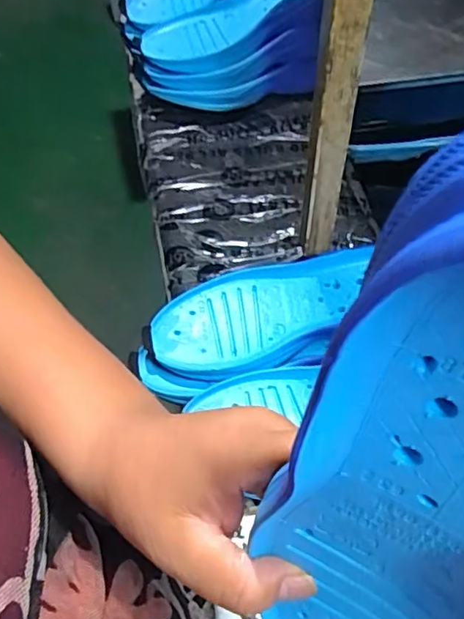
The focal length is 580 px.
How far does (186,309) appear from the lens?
53.1 centimetres

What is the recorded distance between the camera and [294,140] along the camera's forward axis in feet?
2.368

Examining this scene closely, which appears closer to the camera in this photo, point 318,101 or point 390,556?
point 390,556

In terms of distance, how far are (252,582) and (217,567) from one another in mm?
14

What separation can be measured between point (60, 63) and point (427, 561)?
7.351 ft

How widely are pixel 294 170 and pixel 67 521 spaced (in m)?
0.501

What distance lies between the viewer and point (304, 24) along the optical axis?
716 mm

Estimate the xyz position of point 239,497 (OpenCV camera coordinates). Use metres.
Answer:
(0.003, 0.072, 0.214)

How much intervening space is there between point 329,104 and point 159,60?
1.197ft

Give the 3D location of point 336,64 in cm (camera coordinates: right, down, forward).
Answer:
(7.2, -16.1, 41.1)

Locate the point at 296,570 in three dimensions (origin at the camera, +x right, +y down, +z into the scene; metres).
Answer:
(0.025, 0.099, 0.208)

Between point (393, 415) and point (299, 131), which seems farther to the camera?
point (299, 131)

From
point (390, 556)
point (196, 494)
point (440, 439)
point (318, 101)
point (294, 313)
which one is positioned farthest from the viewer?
point (294, 313)

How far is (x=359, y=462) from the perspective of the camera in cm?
14.6

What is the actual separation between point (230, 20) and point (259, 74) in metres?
0.076

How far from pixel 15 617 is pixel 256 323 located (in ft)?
1.177

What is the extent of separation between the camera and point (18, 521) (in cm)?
20.3

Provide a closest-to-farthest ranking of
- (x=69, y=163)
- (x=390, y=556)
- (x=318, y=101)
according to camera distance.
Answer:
(x=390, y=556) → (x=318, y=101) → (x=69, y=163)

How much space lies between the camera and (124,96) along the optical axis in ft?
6.190

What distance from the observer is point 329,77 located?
0.420 metres

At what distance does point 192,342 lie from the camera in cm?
51.9

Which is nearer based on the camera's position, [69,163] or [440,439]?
[440,439]

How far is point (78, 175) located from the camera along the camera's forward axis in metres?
1.837
